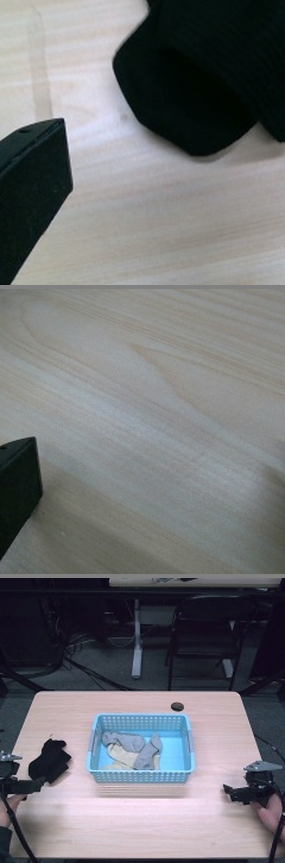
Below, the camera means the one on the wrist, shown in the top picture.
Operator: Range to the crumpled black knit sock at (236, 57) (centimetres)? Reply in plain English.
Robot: The crumpled black knit sock at (236, 57) sits 13.7 cm from the camera.
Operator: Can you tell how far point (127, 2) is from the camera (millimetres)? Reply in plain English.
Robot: In camera coordinates, point (127, 2) has a depth of 203 mm.
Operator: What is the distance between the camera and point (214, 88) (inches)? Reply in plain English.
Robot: Point (214, 88) is at a depth of 6.6 in.
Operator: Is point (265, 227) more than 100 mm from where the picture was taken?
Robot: Yes
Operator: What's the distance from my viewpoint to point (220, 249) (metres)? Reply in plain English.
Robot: Looking through the camera, point (220, 249) is about 0.154 m away.
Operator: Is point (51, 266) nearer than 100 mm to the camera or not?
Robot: No
